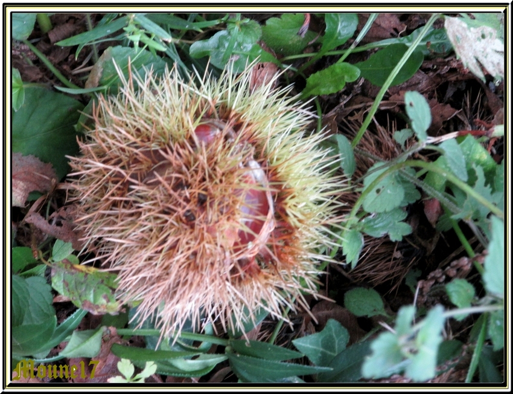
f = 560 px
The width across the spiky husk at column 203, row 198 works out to 76 mm.
